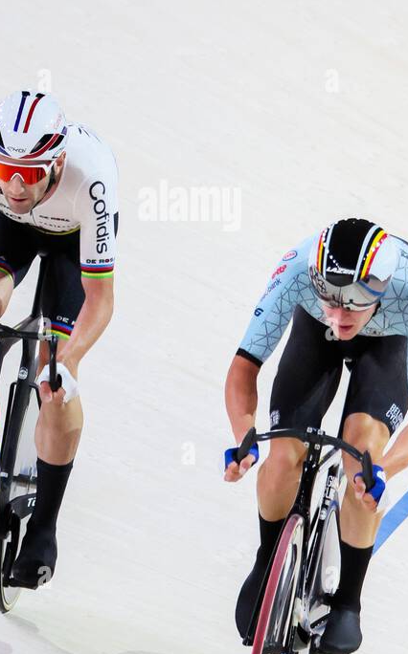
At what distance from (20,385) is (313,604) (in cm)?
94

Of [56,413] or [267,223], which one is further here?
[267,223]

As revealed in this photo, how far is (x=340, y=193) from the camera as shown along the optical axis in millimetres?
10977

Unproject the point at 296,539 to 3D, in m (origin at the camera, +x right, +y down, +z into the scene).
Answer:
(0.21, 0.47, 6.44)

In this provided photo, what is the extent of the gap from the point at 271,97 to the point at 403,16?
1.28m

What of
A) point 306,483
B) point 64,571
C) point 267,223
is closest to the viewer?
point 306,483

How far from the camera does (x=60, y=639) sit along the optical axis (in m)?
7.47

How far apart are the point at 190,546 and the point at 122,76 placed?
3.74 meters

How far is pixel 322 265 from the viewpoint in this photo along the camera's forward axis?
612cm

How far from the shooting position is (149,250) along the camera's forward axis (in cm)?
1027

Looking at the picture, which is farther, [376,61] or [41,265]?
[376,61]

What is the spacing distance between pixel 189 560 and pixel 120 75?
3.85 m

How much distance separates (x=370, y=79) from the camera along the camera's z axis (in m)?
12.1

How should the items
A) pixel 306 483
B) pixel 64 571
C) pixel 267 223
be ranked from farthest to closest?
pixel 267 223 > pixel 64 571 > pixel 306 483

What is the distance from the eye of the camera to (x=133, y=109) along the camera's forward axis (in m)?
11.4

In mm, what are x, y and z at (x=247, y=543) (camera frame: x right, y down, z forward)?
(127, 631, 8411)

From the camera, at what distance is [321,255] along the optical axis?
20.2 feet

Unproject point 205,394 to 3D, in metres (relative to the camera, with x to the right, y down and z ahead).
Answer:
(0.00, 0.22, 9.32)

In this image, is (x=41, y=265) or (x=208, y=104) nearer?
(x=41, y=265)

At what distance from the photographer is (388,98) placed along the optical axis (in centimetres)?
1194

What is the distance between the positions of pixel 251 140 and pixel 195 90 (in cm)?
50

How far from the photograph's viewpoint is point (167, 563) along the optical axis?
26.6 feet

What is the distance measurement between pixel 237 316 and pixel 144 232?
0.72 metres
